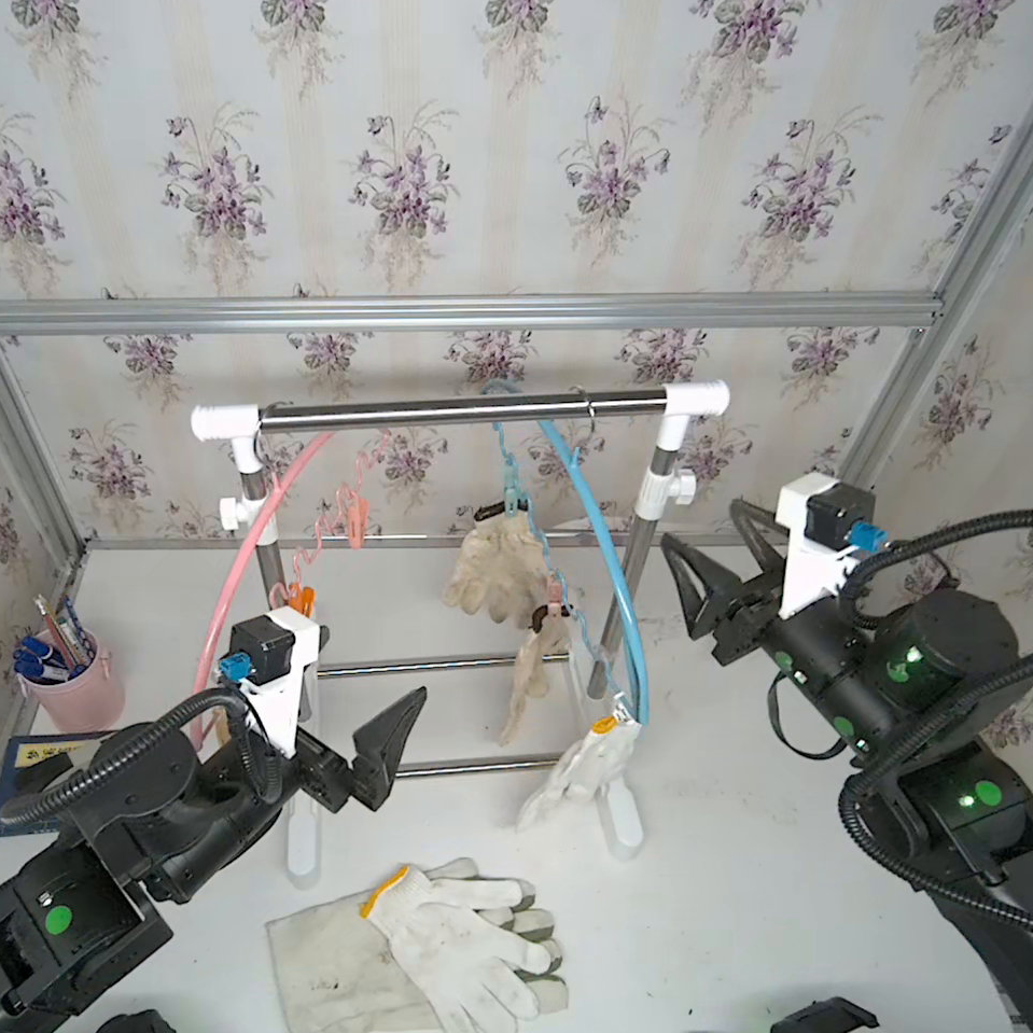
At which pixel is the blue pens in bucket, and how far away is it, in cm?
(63, 653), 97.8 cm
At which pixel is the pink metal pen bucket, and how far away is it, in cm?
(98, 683), 93.7 cm
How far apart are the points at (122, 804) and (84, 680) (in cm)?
58.4
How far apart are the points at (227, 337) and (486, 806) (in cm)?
68.6
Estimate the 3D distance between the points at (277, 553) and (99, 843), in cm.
39.0
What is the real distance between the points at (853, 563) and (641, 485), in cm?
26.2
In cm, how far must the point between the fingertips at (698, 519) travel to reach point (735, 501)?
3.2
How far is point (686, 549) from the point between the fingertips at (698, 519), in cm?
4.8
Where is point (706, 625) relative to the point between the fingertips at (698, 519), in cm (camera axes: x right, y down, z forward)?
-1.0, 8.1, -4.5
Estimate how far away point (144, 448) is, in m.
1.15
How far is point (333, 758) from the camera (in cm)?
49.7
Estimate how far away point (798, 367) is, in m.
1.07
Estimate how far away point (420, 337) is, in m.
1.04
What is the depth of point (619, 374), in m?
1.08
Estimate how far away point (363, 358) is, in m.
1.06
